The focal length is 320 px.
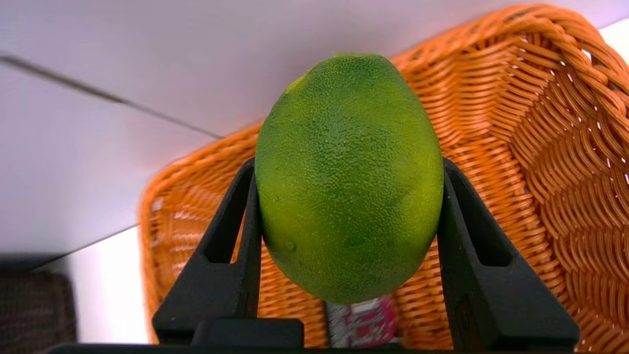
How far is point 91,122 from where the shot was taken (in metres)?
0.172

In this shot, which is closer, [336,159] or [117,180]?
[336,159]

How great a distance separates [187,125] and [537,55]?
0.202 m

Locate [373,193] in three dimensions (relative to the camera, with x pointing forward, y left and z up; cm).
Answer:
(8.3, -1.5, -0.4)

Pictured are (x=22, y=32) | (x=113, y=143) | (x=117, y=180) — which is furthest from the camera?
(x=117, y=180)

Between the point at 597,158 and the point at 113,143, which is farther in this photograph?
the point at 113,143

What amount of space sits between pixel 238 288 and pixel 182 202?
196 mm

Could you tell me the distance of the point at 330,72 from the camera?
0.294ft

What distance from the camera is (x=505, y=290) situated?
0.072 metres

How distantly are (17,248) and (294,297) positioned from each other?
31.0cm

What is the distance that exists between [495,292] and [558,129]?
0.143m

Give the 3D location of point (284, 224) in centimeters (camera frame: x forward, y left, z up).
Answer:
(9.2, 0.9, -1.3)

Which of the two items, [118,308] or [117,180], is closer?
[117,180]

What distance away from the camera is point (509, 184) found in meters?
0.211

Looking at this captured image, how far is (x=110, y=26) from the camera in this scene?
4.78 inches

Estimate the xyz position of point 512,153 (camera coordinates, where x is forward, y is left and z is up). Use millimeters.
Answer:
(213, -131, 17)

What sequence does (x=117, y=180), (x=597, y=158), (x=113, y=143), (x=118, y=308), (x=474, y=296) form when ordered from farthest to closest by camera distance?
1. (x=118, y=308)
2. (x=117, y=180)
3. (x=113, y=143)
4. (x=597, y=158)
5. (x=474, y=296)

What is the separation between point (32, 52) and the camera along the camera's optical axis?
0.406ft

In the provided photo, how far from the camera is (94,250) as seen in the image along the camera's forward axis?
39.5cm

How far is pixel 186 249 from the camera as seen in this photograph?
248 mm

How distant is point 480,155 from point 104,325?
0.432 metres

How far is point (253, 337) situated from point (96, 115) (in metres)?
0.164

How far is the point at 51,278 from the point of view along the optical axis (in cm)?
37.7
